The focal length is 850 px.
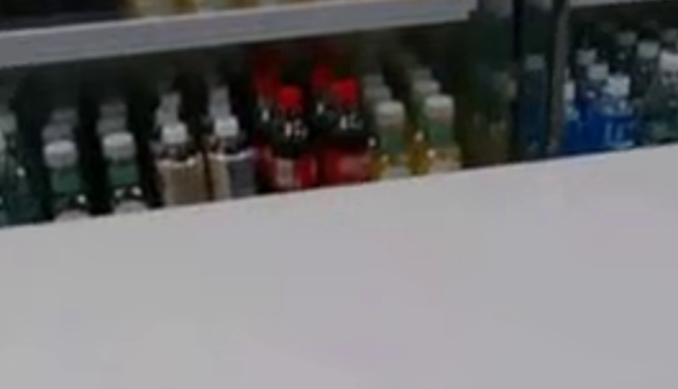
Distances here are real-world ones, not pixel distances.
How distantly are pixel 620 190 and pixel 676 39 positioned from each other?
1.02 meters

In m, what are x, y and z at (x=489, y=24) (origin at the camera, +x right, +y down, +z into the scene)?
(0.191, -0.211, 1.095)

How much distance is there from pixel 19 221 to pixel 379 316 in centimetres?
89.9

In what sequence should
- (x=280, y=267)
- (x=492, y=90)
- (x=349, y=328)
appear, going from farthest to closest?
1. (x=492, y=90)
2. (x=280, y=267)
3. (x=349, y=328)

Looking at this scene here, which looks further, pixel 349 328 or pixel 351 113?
pixel 351 113

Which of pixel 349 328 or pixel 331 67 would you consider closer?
pixel 349 328

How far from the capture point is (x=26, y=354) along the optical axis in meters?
0.30

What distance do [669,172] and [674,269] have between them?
8.9cm

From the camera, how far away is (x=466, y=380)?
0.28 metres

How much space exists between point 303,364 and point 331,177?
0.87m

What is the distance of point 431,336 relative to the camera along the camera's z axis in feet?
0.98

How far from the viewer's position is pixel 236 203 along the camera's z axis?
1.310ft

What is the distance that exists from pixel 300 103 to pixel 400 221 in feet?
2.58

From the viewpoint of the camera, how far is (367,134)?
115.0 centimetres

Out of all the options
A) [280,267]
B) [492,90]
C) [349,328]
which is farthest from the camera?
[492,90]

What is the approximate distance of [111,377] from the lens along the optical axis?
0.29m

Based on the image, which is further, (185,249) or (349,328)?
(185,249)

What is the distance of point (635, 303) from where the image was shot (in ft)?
1.02

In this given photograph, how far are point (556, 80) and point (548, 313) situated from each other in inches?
32.59

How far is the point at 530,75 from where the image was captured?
3.533 feet

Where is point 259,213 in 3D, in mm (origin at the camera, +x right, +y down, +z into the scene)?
(-36, 10, 390)

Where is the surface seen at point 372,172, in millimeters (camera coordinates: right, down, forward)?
(46, -27, 1172)

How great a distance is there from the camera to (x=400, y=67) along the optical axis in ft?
4.28
